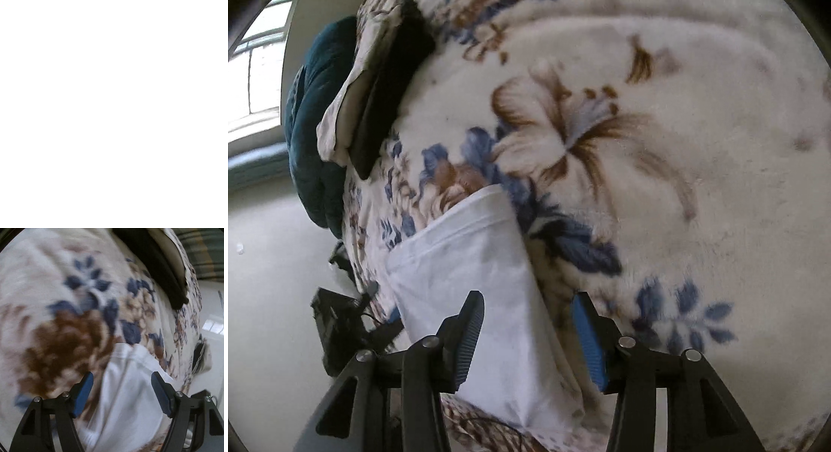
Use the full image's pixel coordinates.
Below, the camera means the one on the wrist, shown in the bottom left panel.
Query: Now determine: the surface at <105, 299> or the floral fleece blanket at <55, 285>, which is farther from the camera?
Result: the surface at <105, 299>
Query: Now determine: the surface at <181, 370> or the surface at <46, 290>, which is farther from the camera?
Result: the surface at <181, 370>
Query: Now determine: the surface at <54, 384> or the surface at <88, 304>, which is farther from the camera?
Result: the surface at <88, 304>
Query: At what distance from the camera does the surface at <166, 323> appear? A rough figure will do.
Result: 26 cm
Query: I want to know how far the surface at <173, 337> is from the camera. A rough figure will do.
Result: 29 cm
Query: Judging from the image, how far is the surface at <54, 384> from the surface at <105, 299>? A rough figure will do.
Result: 12 cm
